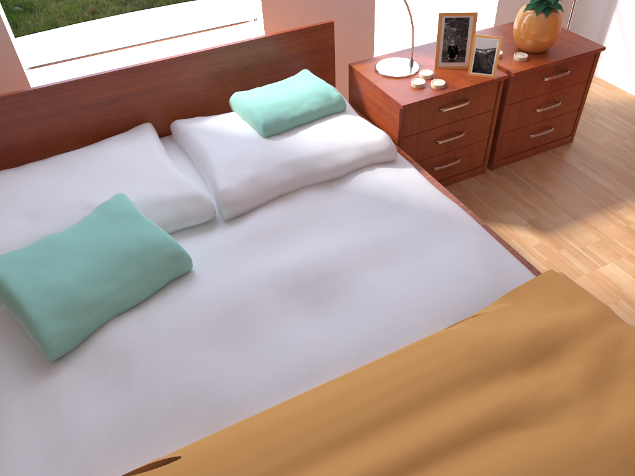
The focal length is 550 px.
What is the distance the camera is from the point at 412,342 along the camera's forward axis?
4.05 feet

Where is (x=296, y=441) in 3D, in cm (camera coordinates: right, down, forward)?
(-4, 39, 104)

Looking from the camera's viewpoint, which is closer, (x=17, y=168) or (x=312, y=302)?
(x=312, y=302)

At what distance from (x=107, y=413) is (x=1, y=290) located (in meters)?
0.39

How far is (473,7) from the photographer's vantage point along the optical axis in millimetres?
2801

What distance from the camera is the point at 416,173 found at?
174cm

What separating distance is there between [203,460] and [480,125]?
157 cm

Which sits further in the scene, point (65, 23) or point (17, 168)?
point (65, 23)

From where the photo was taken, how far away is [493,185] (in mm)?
2173

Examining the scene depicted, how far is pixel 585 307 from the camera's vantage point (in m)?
1.26

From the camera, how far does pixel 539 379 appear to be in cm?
113

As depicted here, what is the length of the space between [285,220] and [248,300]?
32 centimetres

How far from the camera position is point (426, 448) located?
1022 mm

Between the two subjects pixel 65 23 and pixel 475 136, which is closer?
pixel 475 136

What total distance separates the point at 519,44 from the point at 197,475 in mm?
1848

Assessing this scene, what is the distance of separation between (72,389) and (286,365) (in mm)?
463

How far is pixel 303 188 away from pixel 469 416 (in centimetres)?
86

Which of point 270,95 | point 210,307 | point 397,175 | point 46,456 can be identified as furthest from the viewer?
point 270,95

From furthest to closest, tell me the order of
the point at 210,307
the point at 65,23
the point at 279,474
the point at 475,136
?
the point at 65,23 > the point at 475,136 > the point at 210,307 > the point at 279,474

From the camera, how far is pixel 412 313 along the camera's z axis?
1295mm

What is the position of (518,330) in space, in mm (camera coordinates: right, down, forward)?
(438, 201, 1201)

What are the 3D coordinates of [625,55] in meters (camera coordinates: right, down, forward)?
(1.47, -0.87, 2.63)

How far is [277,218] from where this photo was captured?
62.2 inches
